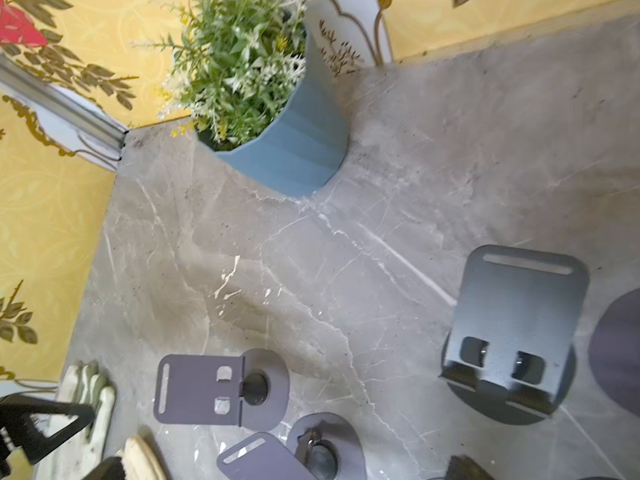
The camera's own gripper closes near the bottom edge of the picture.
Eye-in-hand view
**What forward advance puts the fingertips level with the round base disc @ (339, 437)?
1. 9.1 cm 2. 15.8 cm**
2

**distance left right from fingers to the grey phone stand @ (509, 360)?
1. right by 13.5 cm 2. left by 13.5 cm**
1

**Question for the scene: gripper goes 5 cm ahead in its facing direction — is the grey phone stand @ (509, 360) still beyond it?
1. Yes 2. No**
1

**Say whether the round base disc @ (339, 437) is left of the gripper.
1. Yes 2. No**
2

